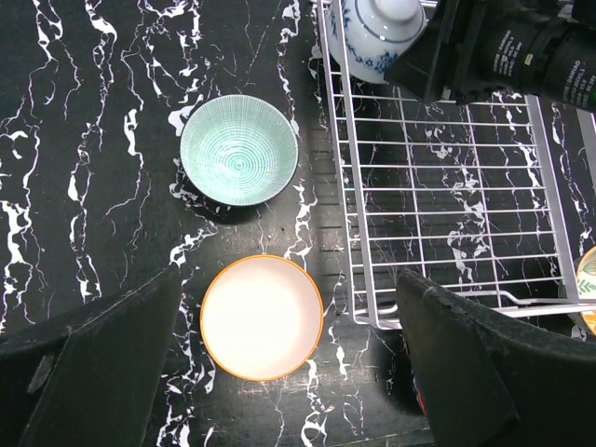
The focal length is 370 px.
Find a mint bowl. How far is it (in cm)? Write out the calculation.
Location: (239, 149)
Edges: (180, 150), (298, 150)
Span in pixels = 298 - 180 = 118 px
Physical span: about 11.2 cm
Depth = focal length * physical span / span in pixels = 370 * 11.2 / 118 = 35.1 cm
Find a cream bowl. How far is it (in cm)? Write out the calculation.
Location: (263, 318)
Edges: (262, 254), (262, 381)
Span in pixels = 381 - 254 = 127 px
Physical span: about 11.2 cm
Depth = focal length * physical span / span in pixels = 370 * 11.2 / 127 = 32.6 cm
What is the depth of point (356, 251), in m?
0.410
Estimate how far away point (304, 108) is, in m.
0.430
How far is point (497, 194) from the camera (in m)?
0.461
